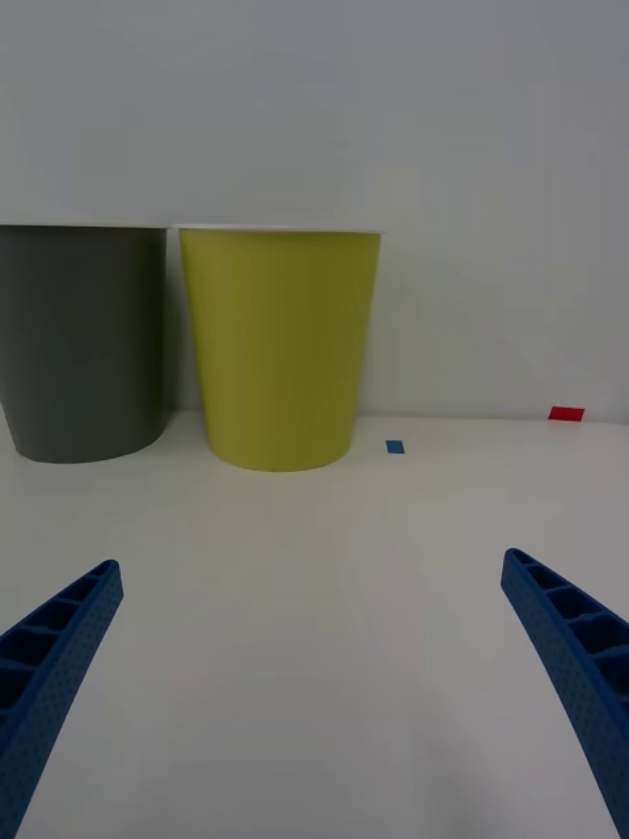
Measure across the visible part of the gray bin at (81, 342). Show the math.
Actual size: about 22.8 cm
Edges: (89, 227), (89, 462)
Size in pixels = 462 - 227 = 235 px
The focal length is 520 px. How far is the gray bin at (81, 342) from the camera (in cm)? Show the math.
Depth = focal length * actual size / size in pixels = 520 * 22.8 / 235 = 50.5 cm
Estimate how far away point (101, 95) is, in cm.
54.5
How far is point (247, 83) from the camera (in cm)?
54.1
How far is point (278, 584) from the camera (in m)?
0.351
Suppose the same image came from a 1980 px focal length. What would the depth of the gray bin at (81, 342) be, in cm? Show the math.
Depth = focal length * actual size / size in pixels = 1980 * 22.8 / 235 = 192.1 cm
